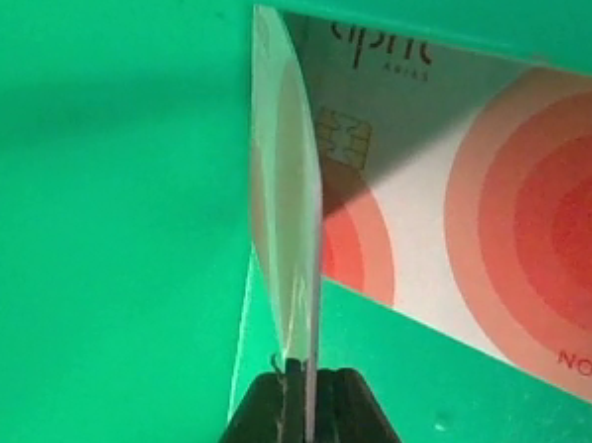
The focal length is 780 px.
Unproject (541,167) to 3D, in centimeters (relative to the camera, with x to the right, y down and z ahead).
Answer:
(3.8, -0.8, 11.9)

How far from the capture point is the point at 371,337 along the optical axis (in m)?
0.154

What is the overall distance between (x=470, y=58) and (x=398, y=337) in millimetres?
57

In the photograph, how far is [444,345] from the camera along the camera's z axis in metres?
0.146

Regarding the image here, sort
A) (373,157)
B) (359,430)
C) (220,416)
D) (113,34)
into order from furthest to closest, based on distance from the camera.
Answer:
(220,416)
(373,157)
(113,34)
(359,430)

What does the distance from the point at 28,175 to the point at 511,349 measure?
8.1cm

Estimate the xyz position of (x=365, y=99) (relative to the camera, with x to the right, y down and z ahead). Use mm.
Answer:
(12, -21, 134)

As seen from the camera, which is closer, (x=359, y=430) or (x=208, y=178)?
(x=359, y=430)

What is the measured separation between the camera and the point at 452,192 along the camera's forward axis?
0.423 ft

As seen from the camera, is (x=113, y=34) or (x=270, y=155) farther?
(x=270, y=155)

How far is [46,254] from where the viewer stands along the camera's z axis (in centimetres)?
12.1

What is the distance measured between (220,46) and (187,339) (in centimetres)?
5.9

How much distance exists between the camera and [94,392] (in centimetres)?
14.2

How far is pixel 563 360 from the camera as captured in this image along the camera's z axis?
125 mm

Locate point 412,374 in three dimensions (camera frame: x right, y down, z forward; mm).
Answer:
(22, 29, 152)

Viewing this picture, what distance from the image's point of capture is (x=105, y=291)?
135mm

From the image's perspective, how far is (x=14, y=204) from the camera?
113 mm

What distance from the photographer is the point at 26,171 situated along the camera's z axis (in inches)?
4.42

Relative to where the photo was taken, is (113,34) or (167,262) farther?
(167,262)

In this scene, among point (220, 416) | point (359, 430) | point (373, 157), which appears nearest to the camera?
point (359, 430)

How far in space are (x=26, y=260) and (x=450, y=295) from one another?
69 mm

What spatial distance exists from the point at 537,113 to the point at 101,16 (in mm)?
67

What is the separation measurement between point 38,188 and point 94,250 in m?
0.017
